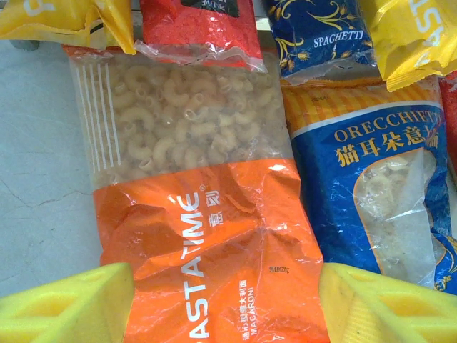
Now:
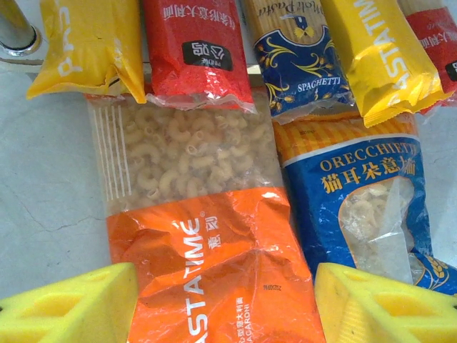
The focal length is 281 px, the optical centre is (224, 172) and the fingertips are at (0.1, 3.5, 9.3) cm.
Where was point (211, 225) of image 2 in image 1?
[212, 200]
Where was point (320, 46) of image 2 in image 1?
out of view
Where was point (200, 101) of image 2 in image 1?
[200, 54]
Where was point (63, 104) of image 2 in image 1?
[42, 63]
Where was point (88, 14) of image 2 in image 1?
out of view
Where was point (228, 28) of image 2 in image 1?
out of view
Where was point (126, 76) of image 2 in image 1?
[110, 20]
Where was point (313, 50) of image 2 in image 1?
out of view
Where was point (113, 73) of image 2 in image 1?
[95, 17]
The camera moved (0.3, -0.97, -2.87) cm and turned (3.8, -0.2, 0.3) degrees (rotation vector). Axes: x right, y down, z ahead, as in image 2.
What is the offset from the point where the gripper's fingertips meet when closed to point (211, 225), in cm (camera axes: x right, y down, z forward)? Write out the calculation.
Match in image 1: (212, 200)
Lens distortion: small
Without the rotation = (212, 200) rotated by (-3.8, 0.2, -0.3) degrees = (213, 219)
Shift in y = 219 - 225 = -6 px, too small to triangulate
Depth ≈ 23.3 cm
Right of the camera = (x - centre x) · depth / focal length = (211 - 224) · 23.3 / 281 = -1.1 cm
Down from the camera = (y - centre y) · depth / focal length = (225 - 172) · 23.3 / 281 = 4.4 cm
From the fingertips = (right, down, depth) - fingertips = (-1.1, 4.4, 23.3) - (0.1, 3.5, 9.3) = (-1.2, 0.9, 14.0) cm
Is that point where the fingertips would close? no
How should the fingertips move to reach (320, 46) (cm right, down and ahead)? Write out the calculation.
Match in image 1: out of view, so can't triangulate
Depth ≈ 24.2 cm
Right of the camera ≈ 8.3 cm
Down from the camera ≈ -11.0 cm
From the fingertips = (right, down, depth) - fingertips = (8.3, -11.0, 24.2) - (0.1, 3.5, 9.3) = (8.2, -14.5, 14.9) cm
Is that point where the fingertips would close? no
